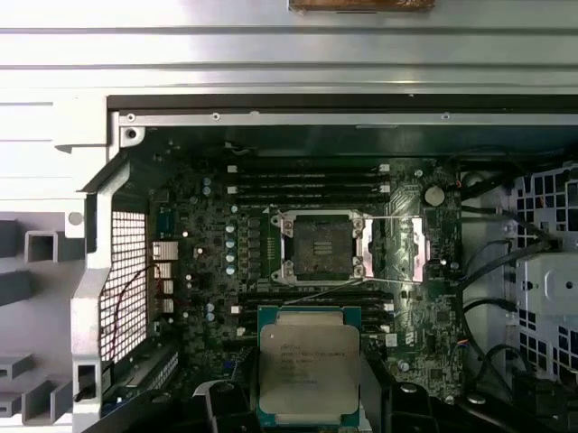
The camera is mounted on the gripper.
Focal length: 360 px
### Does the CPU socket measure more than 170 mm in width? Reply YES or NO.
NO

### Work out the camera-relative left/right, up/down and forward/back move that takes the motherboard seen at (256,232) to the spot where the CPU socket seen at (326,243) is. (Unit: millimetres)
70 mm right, then 11 mm down, then 4 mm forward

